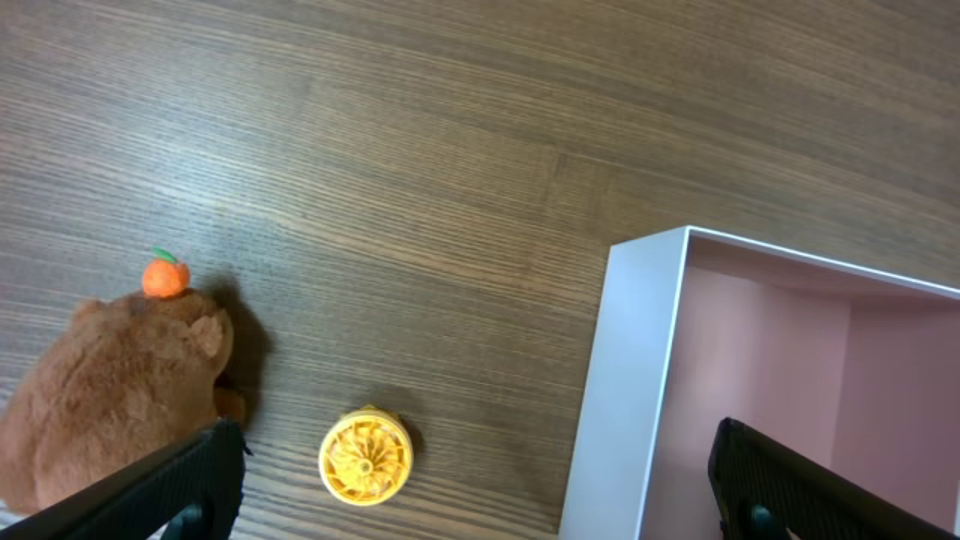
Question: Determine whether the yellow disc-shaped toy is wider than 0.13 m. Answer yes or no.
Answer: no

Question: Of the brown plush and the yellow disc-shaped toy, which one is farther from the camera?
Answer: the yellow disc-shaped toy

